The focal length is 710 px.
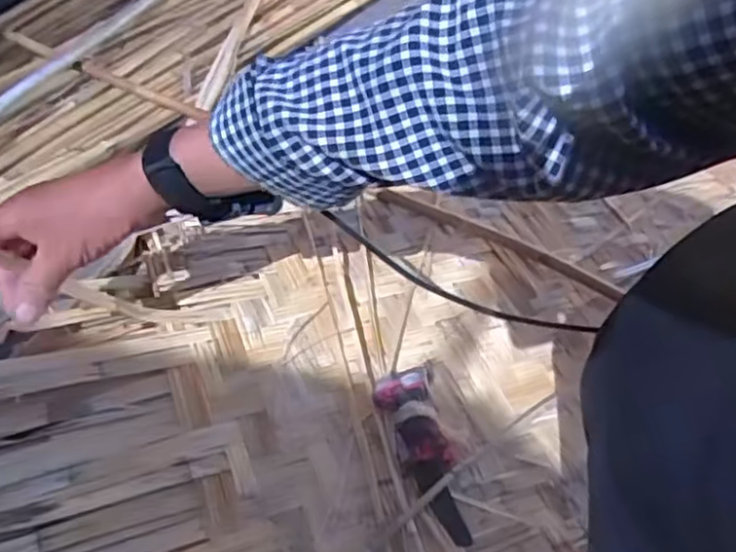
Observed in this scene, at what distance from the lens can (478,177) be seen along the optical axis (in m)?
0.38

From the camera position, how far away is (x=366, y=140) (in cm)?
37.9

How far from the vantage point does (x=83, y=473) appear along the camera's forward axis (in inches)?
20.99

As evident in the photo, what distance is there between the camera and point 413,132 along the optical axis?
0.37 metres

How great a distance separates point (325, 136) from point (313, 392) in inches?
11.42

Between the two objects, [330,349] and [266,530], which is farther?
[330,349]

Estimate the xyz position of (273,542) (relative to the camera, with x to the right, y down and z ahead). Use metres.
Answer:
(-0.069, 0.192, 0.520)

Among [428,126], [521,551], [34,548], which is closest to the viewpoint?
[428,126]

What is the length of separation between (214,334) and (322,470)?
0.16 m

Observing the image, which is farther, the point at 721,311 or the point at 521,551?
the point at 521,551

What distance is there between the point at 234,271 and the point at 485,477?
0.30 meters

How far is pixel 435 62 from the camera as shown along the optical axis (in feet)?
1.17

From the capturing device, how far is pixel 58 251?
0.46 m

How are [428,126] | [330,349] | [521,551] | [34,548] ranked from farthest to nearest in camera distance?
1. [330,349]
2. [521,551]
3. [34,548]
4. [428,126]

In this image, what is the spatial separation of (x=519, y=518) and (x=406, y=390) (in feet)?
0.43

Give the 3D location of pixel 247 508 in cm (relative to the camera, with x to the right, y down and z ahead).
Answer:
(-8.9, 17.3, 53.5)

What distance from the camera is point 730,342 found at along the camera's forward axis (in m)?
0.21

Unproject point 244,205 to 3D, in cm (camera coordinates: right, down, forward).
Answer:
(-8.6, -4.9, 49.8)

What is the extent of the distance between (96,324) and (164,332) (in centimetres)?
6.7

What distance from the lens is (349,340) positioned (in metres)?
0.66

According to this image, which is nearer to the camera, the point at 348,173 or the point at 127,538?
the point at 348,173

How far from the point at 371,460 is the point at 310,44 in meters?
0.77

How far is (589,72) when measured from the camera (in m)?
0.29
